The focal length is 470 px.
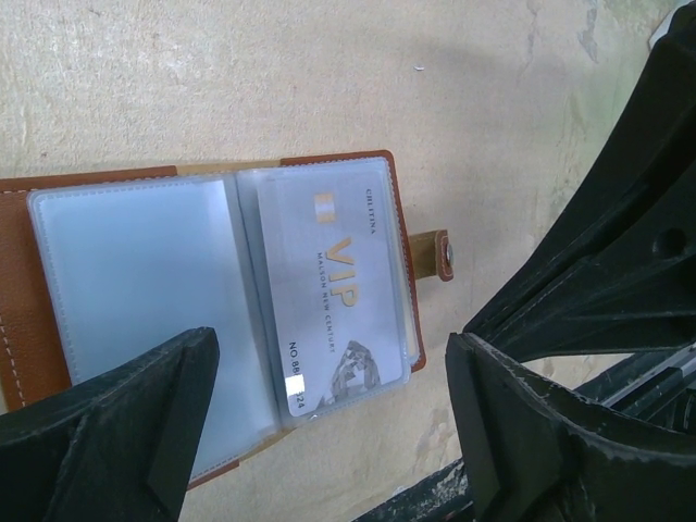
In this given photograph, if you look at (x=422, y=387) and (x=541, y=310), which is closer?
(x=541, y=310)

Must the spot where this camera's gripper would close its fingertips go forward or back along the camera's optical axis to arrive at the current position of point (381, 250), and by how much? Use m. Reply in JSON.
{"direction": "forward", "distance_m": 0.047}

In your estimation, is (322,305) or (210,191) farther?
(322,305)

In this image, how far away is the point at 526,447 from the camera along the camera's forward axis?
81 millimetres

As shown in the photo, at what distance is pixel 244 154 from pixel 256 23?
0.170 feet

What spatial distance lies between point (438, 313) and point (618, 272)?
0.11 metres

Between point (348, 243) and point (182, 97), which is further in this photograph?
point (348, 243)

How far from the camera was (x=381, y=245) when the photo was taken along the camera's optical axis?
195 mm

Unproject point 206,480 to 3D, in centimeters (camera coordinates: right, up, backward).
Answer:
(-5.0, -7.7, -16.4)

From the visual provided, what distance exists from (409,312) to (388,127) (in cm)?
8.7

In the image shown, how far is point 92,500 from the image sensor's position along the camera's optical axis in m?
0.08

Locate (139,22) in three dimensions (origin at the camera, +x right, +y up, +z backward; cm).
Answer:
(-6.8, 7.8, -15.4)

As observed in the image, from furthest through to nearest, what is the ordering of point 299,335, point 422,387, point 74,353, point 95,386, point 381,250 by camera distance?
point 422,387, point 381,250, point 299,335, point 74,353, point 95,386

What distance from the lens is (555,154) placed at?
12.36 inches

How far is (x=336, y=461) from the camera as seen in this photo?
0.20 m

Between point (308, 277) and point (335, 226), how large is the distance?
0.02 meters

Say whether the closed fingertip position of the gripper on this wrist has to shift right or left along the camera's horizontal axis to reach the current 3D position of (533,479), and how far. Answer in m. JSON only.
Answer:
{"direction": "right", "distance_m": 0.037}

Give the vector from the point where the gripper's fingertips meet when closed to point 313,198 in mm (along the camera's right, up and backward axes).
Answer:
(-7, 49, -28)

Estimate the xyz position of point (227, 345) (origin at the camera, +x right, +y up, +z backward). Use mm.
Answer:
(-40, -28, -156)

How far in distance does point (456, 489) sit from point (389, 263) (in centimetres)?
13.7

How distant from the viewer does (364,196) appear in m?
0.19

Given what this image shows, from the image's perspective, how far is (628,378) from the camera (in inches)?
15.09

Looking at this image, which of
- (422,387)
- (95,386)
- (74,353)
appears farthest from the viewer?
(422,387)

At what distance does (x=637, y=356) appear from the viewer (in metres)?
0.40

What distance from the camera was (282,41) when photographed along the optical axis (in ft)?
0.61

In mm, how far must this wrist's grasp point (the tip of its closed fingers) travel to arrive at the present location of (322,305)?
31
